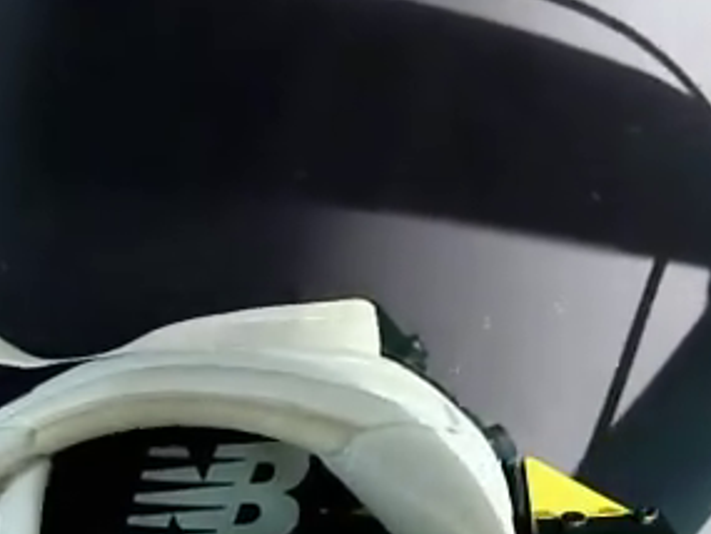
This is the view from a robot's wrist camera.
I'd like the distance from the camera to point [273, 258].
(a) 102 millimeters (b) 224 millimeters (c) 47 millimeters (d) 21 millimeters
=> b
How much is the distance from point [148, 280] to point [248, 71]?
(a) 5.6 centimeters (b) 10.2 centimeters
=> b
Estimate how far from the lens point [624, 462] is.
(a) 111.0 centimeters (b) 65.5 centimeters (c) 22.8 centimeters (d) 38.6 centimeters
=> c
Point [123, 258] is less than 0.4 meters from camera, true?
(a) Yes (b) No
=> a
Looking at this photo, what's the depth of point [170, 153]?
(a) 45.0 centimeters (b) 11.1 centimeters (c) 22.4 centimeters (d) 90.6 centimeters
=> c
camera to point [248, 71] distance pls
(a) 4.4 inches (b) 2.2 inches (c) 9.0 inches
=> c
